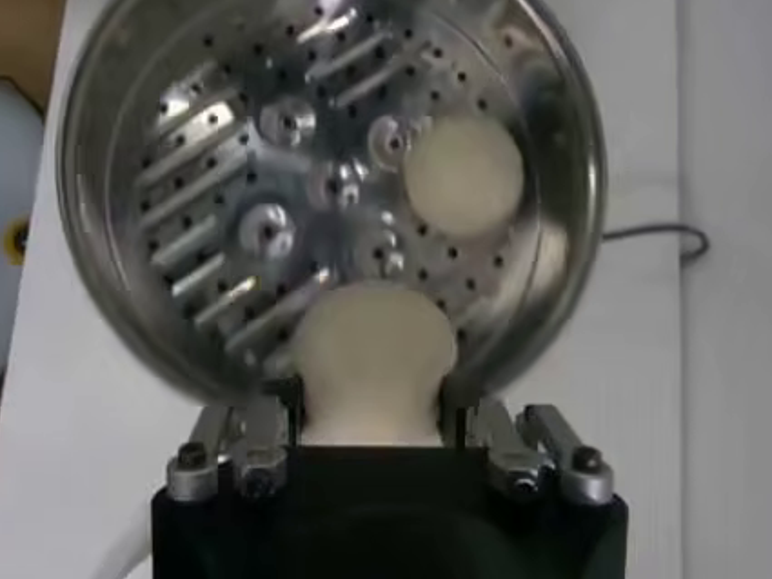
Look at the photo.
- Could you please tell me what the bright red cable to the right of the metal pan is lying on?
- The cable is actually dark rather than bright red, and it is lying on a white surface.
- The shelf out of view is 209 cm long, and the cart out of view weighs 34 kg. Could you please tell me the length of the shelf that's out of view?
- The shelf that's out of view is 209 cm long.
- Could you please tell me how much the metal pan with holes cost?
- I'm sorry, but I can't tell its price from the photo.
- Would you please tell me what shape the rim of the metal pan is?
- The rim of the metal pan is round.
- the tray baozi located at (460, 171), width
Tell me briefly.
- 7.3 centimeters
